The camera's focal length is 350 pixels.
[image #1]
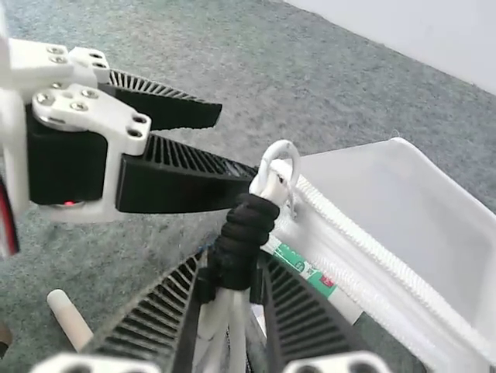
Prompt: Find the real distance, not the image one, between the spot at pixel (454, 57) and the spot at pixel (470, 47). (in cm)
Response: 1.7 cm

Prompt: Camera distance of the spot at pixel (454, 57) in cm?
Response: 38.2 cm

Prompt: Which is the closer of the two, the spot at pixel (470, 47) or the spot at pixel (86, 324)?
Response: the spot at pixel (86, 324)

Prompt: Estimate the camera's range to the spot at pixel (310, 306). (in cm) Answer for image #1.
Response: 9.5 cm

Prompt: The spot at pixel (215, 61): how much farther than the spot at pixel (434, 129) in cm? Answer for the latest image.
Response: 5.9 cm

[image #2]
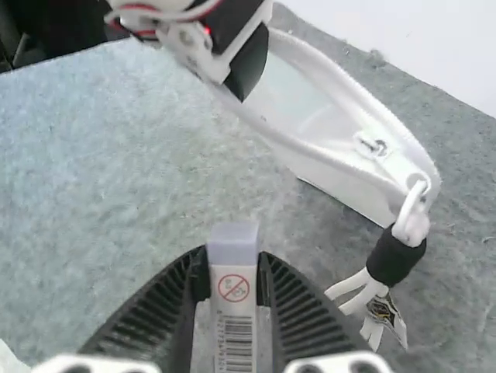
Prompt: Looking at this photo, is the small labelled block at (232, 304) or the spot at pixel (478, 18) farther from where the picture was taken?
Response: the spot at pixel (478, 18)

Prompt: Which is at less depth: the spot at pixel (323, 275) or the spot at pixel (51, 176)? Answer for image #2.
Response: the spot at pixel (323, 275)

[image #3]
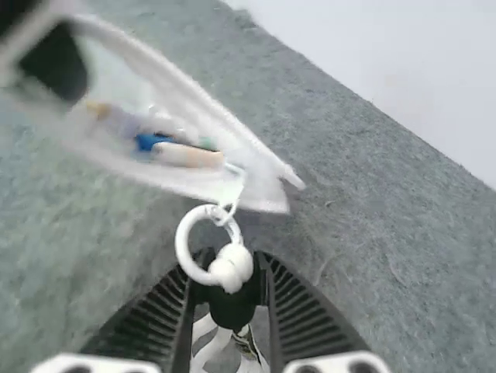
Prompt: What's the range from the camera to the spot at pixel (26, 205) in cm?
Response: 26.0 cm

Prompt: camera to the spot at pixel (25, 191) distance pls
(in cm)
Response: 26.5 cm

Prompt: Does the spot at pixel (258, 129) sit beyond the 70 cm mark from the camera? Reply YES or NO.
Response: NO

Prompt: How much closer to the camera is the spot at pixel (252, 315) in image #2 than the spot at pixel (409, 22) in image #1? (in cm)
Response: 27.0 cm

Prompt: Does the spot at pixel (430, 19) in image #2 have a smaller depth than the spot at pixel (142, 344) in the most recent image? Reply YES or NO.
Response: NO

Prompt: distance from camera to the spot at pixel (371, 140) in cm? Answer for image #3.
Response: 36.4 cm

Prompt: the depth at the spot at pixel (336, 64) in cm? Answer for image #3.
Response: 39.8 cm

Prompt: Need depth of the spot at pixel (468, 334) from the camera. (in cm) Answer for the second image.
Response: 23.8 cm

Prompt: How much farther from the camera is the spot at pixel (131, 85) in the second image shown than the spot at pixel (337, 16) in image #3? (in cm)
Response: 6.1 cm

